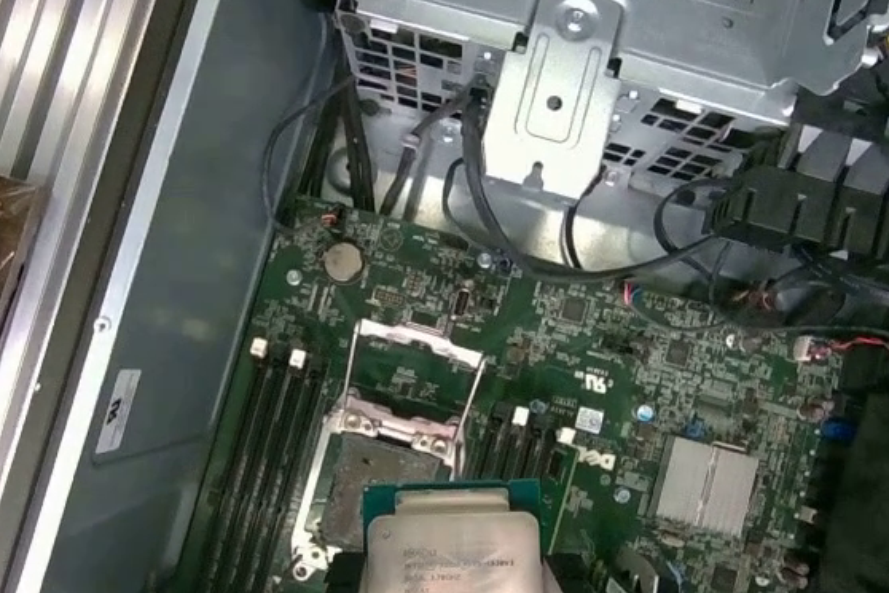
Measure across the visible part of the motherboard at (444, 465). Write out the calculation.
Real size ~ 30.5 cm
Edge pixels: (226, 403), (802, 567)
Apparent size = sqrt((802 - 226)**2 + (567 - 403)**2) = 599 px
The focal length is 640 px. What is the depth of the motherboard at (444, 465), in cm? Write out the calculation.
Distance = focal length * real size / apparent size = 640 * 30.5 / 599 = 32.6 cm
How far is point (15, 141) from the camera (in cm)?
36.8
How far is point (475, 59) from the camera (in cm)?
27.3
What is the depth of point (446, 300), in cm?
33.3
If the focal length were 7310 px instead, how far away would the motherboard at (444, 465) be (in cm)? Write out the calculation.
Distance = focal length * real size / apparent size = 7310 * 30.5 / 599 = 372.2 cm
